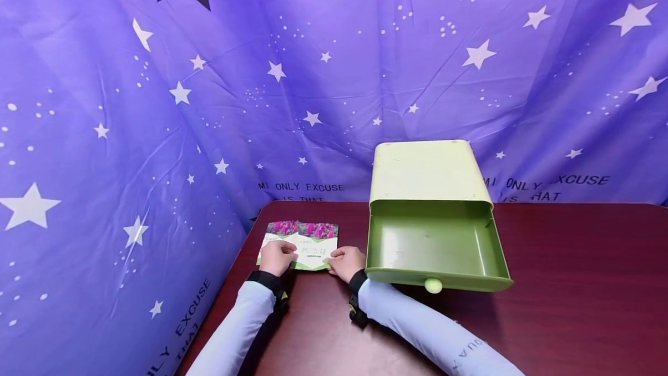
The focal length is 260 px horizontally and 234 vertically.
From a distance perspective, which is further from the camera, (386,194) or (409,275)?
(386,194)

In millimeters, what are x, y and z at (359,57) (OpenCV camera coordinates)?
(47, -277, 493)

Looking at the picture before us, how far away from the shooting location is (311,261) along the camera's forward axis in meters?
0.613

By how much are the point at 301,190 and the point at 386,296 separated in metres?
0.444

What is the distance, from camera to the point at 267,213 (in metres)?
0.798

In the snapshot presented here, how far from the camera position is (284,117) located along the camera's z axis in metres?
0.635

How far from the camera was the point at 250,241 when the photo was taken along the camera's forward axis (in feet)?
2.310

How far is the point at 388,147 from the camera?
1.862ft

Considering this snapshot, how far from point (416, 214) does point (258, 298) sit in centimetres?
33.4

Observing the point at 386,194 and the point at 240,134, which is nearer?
the point at 386,194

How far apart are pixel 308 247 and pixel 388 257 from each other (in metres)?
0.253

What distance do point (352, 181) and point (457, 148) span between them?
0.279 m

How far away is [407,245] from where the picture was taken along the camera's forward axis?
458 mm

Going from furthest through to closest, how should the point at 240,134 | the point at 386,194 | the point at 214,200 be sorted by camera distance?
the point at 240,134
the point at 214,200
the point at 386,194

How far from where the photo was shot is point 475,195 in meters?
0.432

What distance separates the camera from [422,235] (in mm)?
468

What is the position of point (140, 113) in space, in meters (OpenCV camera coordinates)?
(-0.291, -0.125, 0.382)

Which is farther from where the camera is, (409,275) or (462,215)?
(462,215)

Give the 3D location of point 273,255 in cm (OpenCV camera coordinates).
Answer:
(-12.6, 15.5, 53.9)

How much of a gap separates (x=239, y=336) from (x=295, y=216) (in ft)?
1.314

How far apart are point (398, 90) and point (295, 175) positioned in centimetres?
38.0

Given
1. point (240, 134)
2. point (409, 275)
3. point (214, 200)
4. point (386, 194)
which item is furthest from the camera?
point (240, 134)

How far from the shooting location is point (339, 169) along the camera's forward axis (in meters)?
0.704
